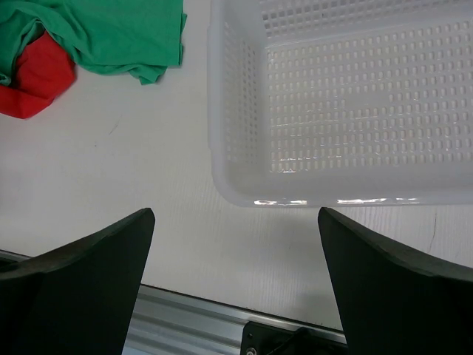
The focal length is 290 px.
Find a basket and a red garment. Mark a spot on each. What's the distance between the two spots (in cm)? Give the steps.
Basket: pixel (341, 99), depth: about 37.5 cm
Red garment: pixel (45, 66), depth: about 48.7 cm
Difference across the image: about 47.2 cm
Depth difference = 48.7 - 37.5 = 11.2 cm
Total distance = sqrt(difference across the image^2 + depth difference^2) = sqrt(47.2^2 + 11.2^2) = 48.5 cm
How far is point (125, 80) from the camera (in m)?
0.473
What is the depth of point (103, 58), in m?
0.472
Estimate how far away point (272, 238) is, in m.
0.387
